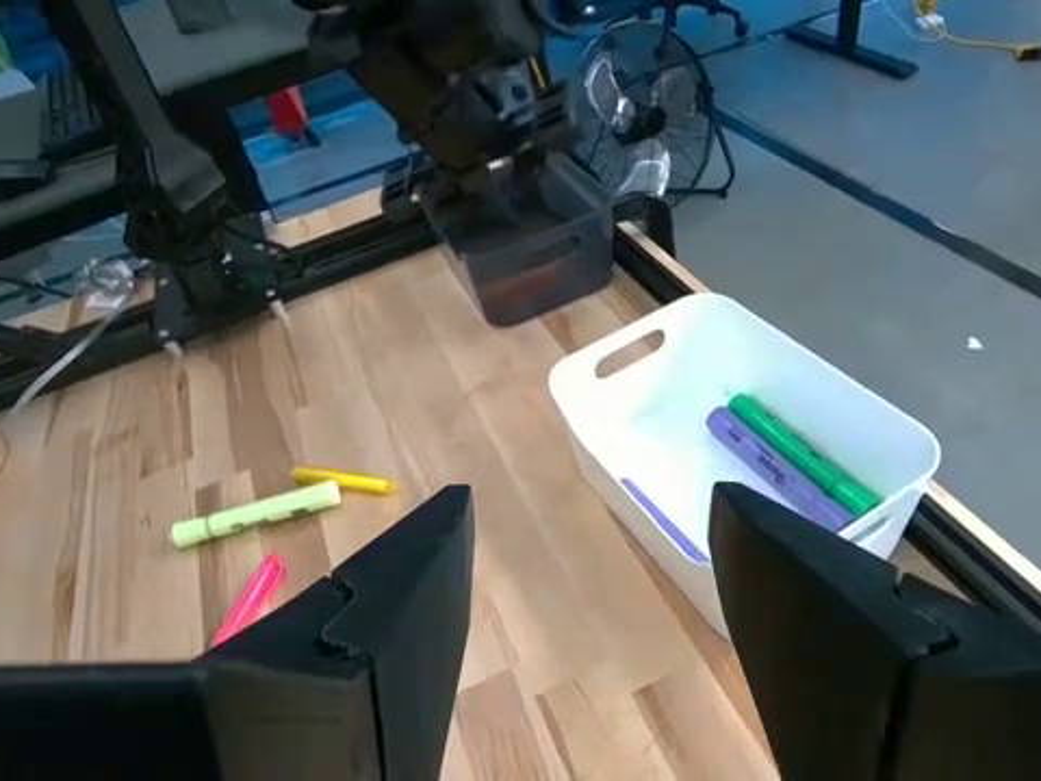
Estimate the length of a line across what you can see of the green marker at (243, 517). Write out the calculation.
Physical size ≈ 12.5 cm
Opposite edges: (170, 538), (339, 491)
Size in pixels = √((339 − 170)² + (538 − 491)²) = 175 px
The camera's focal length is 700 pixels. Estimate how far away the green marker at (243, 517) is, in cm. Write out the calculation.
Depth = focal length × physical size ÷ size in pixels = 700 × 12.5 ÷ 175 = 50.0 cm
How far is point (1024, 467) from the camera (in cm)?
139.5
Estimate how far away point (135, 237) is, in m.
0.63
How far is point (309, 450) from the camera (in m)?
0.55
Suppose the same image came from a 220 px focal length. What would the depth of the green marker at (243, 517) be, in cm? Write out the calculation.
Depth = focal length × physical size ÷ size in pixels = 220 × 12.5 ÷ 175 = 15.7 cm
